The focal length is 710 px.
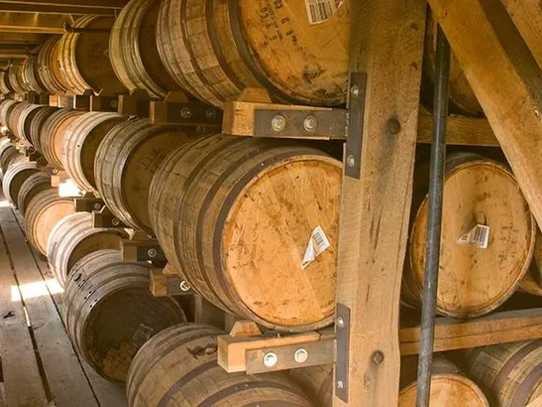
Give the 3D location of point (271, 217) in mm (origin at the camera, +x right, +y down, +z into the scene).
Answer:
(3, 47, 2297)

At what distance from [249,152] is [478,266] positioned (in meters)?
0.93

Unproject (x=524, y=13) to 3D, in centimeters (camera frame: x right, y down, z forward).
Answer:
(86, -65, 242)

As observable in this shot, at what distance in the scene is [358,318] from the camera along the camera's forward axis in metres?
2.40

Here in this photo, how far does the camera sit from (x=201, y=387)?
2687mm

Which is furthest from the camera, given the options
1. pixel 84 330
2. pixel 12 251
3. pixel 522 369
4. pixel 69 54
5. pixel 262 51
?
pixel 12 251

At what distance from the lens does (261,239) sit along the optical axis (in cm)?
230

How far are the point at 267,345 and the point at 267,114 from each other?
2.59 feet

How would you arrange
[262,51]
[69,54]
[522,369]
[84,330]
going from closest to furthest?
1. [262,51]
2. [522,369]
3. [84,330]
4. [69,54]

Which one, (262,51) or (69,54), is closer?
(262,51)

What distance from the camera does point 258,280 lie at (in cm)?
232

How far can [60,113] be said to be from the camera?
22.5ft

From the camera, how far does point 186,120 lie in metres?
3.58

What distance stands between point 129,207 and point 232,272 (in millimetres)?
1652

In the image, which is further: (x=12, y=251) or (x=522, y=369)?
(x=12, y=251)

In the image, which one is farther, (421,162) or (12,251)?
(12,251)

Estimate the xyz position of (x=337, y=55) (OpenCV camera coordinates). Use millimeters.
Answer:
(219, -490, 2342)

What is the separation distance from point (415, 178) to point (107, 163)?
2067mm

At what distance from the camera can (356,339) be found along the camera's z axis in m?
2.42

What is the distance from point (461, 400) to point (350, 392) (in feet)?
1.76

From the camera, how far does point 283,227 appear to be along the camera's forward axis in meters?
2.32

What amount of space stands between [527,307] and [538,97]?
1473mm

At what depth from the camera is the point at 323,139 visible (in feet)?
8.34
